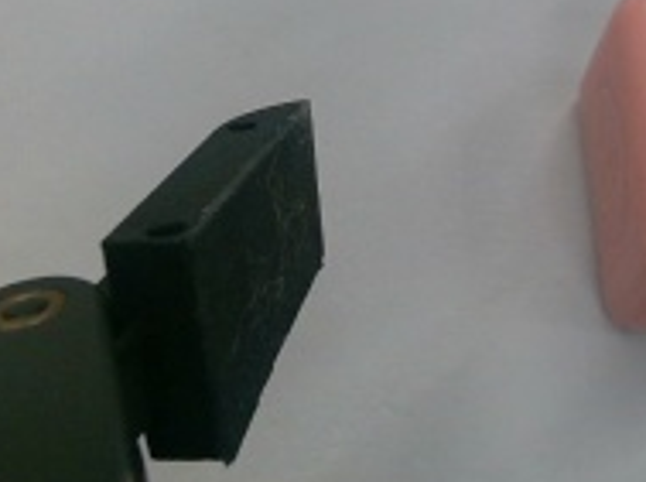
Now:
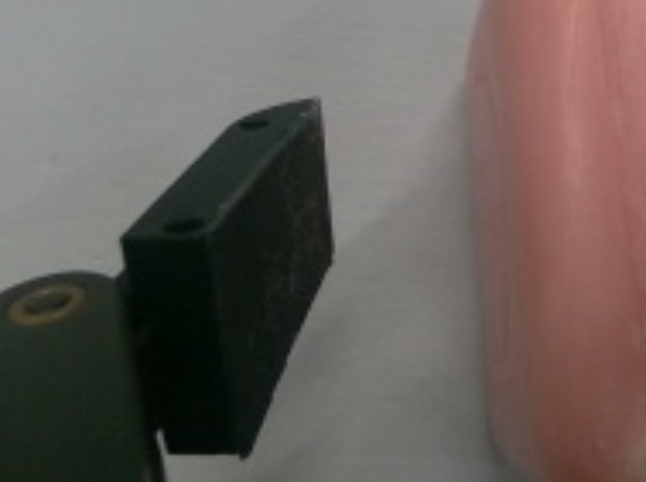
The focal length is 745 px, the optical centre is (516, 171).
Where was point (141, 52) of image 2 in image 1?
[372, 89]
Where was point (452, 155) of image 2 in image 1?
[567, 155]
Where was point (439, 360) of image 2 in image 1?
[564, 279]
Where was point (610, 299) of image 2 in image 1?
out of view
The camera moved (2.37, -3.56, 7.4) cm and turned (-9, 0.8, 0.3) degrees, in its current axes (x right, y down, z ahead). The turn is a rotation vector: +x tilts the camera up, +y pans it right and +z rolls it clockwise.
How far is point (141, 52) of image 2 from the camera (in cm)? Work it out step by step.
Same point in image 1: (372, 89)
Lens distortion: small
Corrected for the turn = (372, 89) rotated by (9, -0.8, -0.3) degrees = (356, -32)
Disparity in x = 356 − 141 = 215 px
Pixels from centre = 356 − 516 = -160 px
Depth = (focal length × move right − pixels from centre × move ahead) / disparity = (745 × 2.37 − (-160) × 7.4) / 215 = (1765.65 − (-1184)) / 215 = 2949.65 / 215 = 13.7 cm
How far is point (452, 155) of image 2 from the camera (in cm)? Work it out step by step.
Same point in image 1: (567, 155)
Lens distortion: small
Corrected for the turn = (567, 155) rotated by (9, -0.8, -0.3) degrees = (557, 36)
Disparity in y = 36 − 155 = -119 px
Pixels from centre = 36 − 171 = -135 px
Depth = (focal length × move down − pixels from centre × move ahead) / disparity = (745 × (-3.56) − (-135) × 7.4) / (-119) = (-2652.2 − (-999)) / (-119) = -1653.2 / (-119) = 13.9 cm
